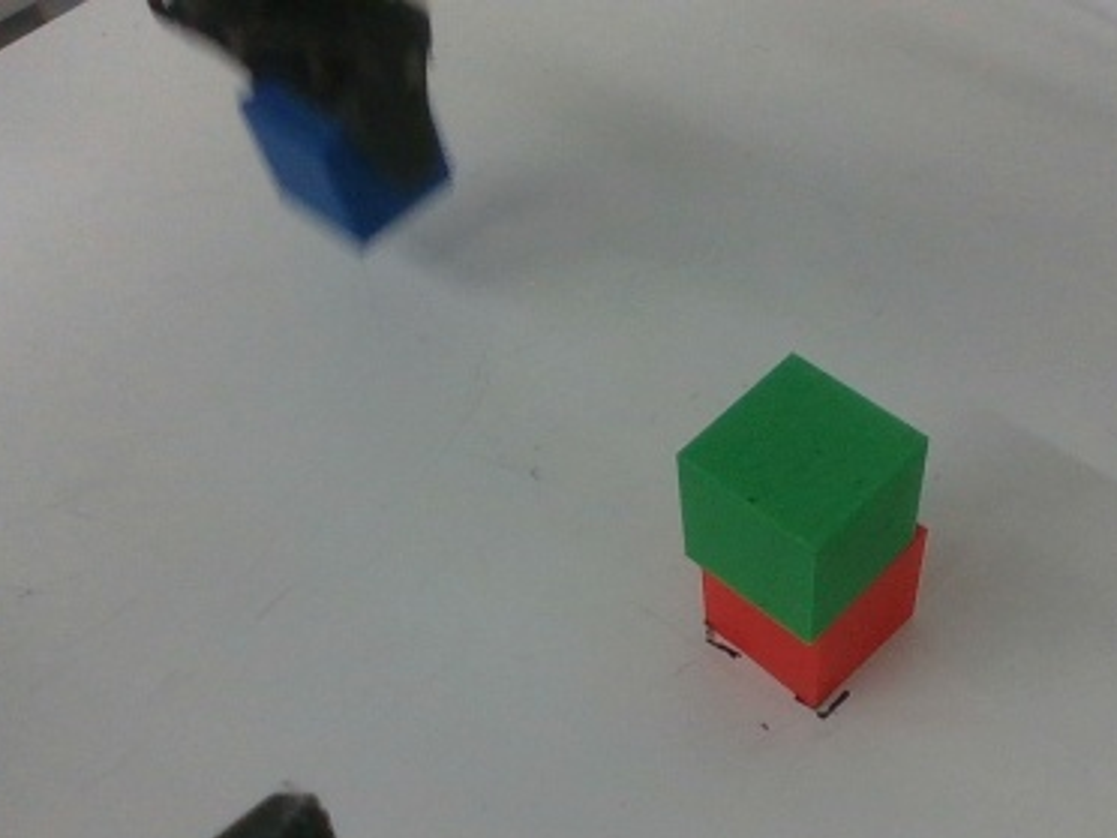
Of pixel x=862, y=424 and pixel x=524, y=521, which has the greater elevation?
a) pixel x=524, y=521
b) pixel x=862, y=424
b
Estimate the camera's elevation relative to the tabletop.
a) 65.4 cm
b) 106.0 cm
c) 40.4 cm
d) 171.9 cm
c
